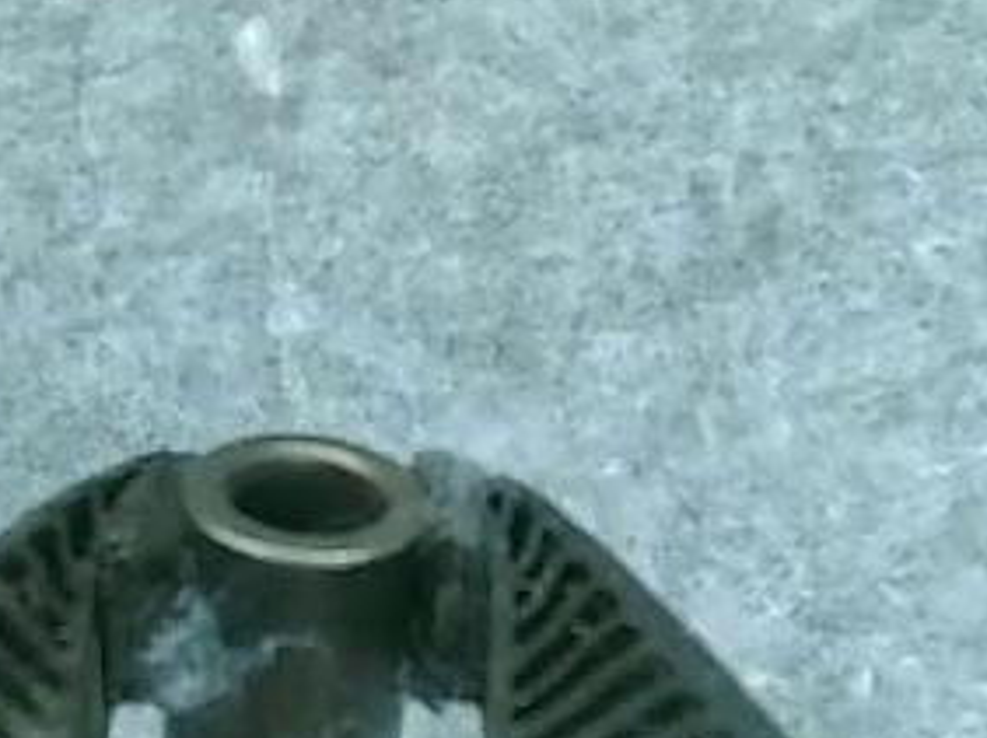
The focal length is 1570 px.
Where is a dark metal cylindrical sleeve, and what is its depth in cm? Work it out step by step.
Pixel: (351, 515)
Opposite edges: (170, 679), (399, 707)
Span in the image = sqrt((399 - 170)**2 + (707 - 679)**2) = 231 px
Actual span ~ 1.7 cm
Distance from the camera = focal length * actual span / span in the image = 1570 * 1.7 / 231 = 11.6 cm
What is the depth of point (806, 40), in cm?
17.7
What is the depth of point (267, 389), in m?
0.175
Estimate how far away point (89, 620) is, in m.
0.104
